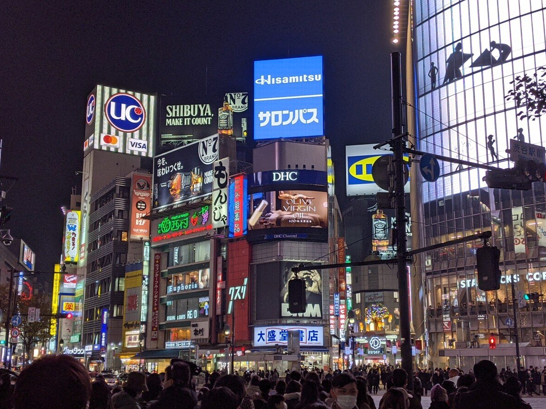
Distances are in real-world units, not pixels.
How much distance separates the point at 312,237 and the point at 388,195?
59880 millimetres

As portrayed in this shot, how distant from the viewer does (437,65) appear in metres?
72.0

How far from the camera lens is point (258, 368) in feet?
224

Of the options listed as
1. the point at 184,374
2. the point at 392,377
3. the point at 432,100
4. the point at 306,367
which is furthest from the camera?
the point at 432,100

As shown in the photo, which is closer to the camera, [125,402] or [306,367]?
[125,402]

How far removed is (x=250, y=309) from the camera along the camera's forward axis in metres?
73.5

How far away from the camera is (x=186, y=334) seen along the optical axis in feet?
264

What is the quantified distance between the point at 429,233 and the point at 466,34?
21.1 m

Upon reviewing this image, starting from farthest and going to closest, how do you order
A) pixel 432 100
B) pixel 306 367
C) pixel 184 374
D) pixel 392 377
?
pixel 432 100 → pixel 306 367 → pixel 392 377 → pixel 184 374

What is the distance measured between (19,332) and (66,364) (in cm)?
8331

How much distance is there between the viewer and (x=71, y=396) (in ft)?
10.1

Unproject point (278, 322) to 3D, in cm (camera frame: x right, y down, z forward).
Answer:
(60, 1252, 7178)

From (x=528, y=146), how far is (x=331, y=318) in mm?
61182

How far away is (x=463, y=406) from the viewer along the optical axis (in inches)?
269

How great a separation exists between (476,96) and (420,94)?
26.8 feet

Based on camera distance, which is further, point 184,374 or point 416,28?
point 416,28

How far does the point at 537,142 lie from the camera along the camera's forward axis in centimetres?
6234

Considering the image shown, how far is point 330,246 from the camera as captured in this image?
3109 inches

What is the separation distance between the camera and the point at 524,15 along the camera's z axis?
6482 centimetres

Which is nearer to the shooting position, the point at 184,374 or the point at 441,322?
the point at 184,374

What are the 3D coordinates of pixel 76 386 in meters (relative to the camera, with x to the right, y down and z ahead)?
(-0.88, 0.82, 3.09)

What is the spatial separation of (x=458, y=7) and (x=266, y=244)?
107ft

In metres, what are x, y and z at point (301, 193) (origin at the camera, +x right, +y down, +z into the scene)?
(3.13, -1.15, 73.99)
